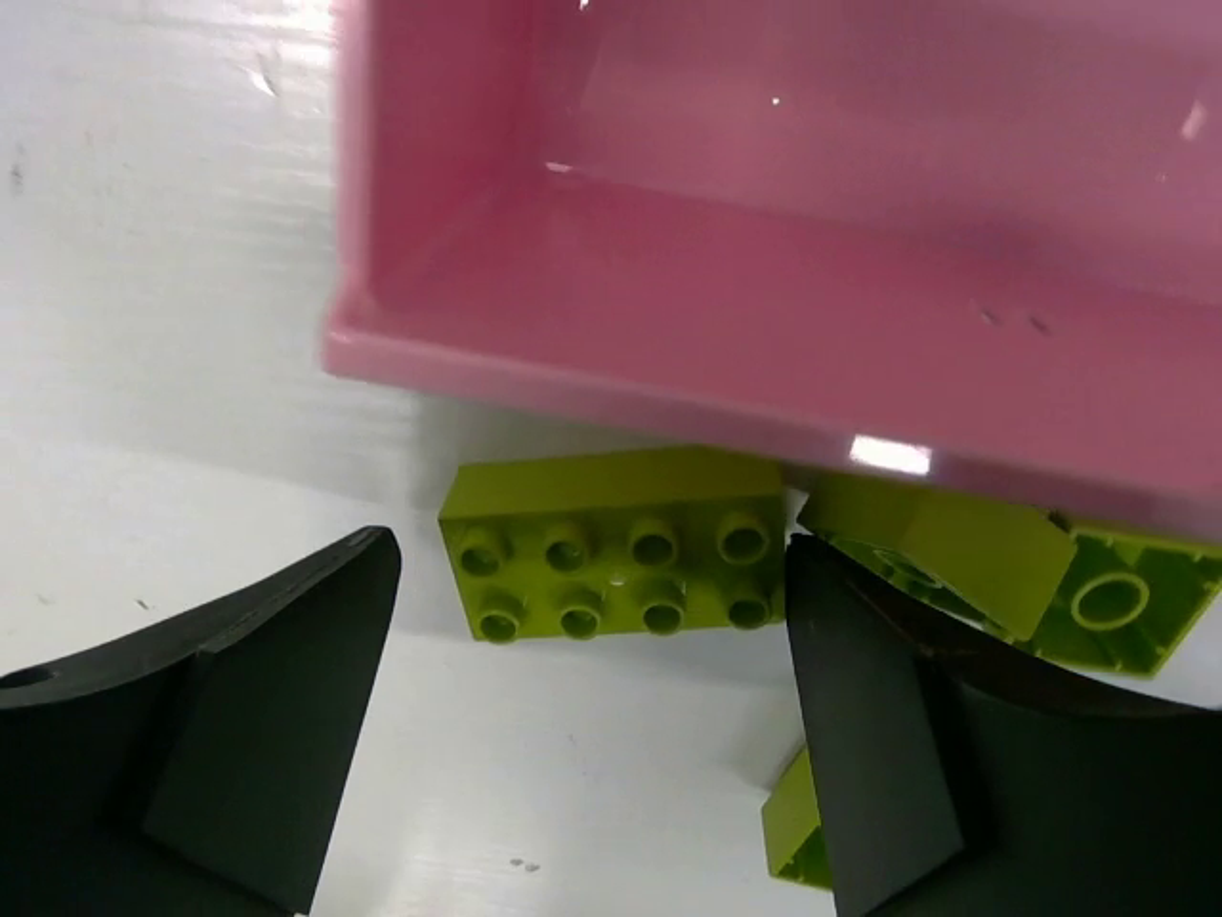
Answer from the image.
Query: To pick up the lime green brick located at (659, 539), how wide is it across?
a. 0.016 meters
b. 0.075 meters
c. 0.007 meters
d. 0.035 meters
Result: d
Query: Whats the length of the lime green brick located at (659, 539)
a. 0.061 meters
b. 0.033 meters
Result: a
